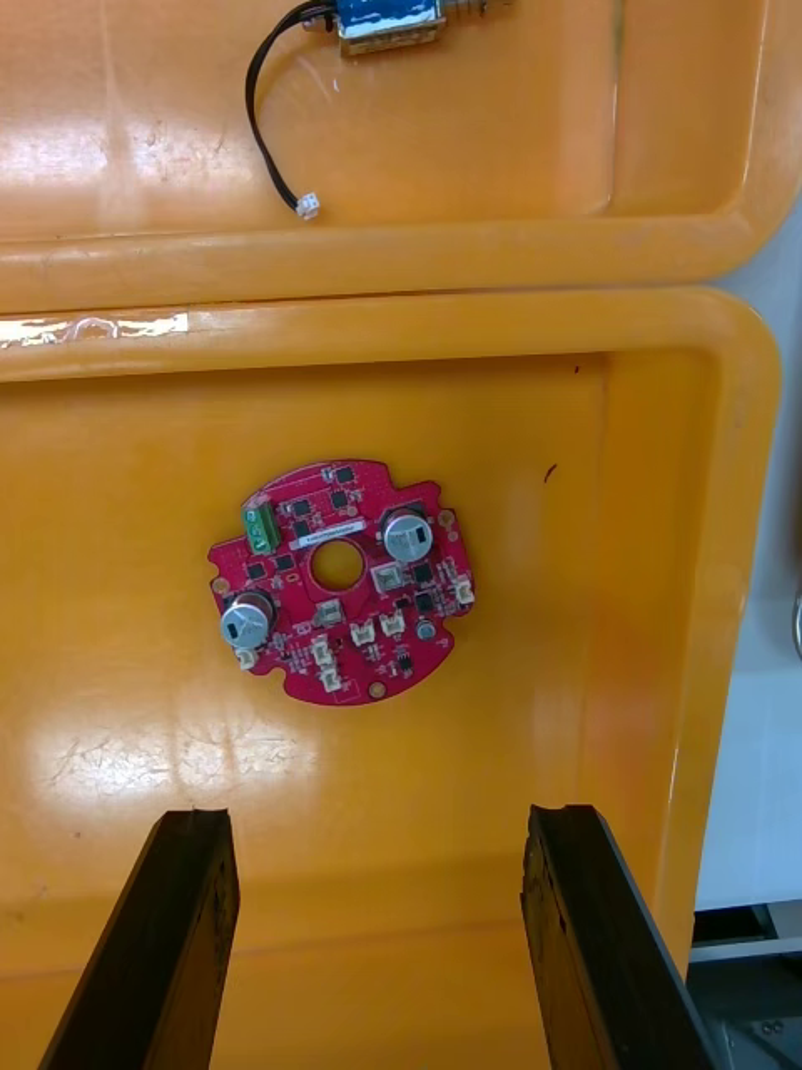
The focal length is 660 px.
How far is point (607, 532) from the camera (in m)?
0.244
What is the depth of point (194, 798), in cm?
27.1
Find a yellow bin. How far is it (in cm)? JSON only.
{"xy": [380, 886], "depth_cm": 29.5}
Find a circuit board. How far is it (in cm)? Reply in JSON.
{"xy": [268, 596], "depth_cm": 23.4}
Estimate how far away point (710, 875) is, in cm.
31.1
